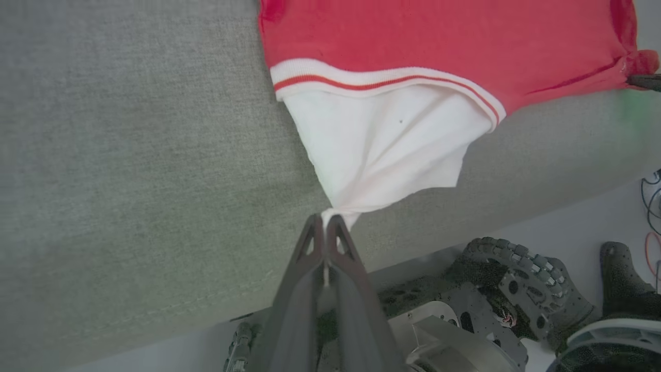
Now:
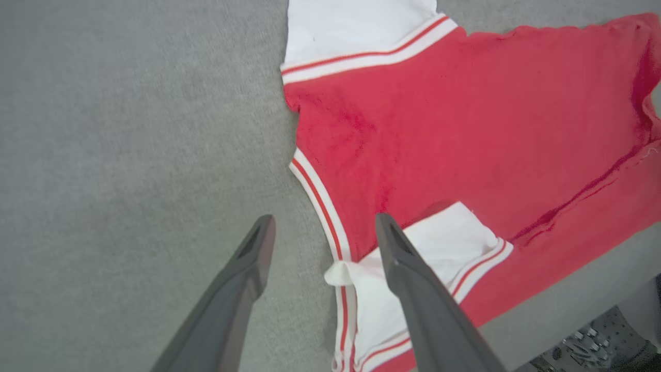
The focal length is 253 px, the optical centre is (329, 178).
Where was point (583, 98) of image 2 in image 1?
out of view
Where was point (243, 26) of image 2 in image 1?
out of view
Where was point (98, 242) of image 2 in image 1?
out of view
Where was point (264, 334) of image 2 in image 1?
[197, 35]
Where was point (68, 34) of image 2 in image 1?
out of view
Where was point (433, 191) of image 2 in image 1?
out of view
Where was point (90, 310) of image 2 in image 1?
out of view
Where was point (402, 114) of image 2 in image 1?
out of view
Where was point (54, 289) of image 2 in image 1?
out of view
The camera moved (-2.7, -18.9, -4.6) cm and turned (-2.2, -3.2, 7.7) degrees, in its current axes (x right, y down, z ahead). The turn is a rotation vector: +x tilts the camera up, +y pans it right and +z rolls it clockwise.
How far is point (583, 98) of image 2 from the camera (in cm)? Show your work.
In image 1: out of view, so can't triangulate
Estimated depth ≈ 24.2 cm
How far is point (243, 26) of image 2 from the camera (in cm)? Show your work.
In image 1: out of view, so can't triangulate
Estimated depth ≈ 20.9 cm
